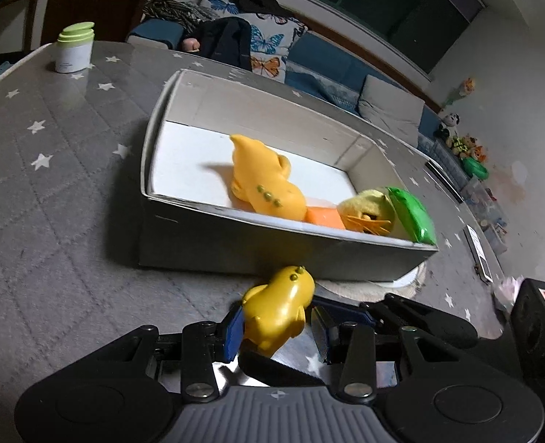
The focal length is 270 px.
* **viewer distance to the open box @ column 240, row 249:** 0.174 m.
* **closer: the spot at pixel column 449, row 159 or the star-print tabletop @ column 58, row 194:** The star-print tabletop @ column 58, row 194.
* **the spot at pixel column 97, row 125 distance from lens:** 0.245 m.
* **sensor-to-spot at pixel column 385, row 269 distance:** 0.256 m.
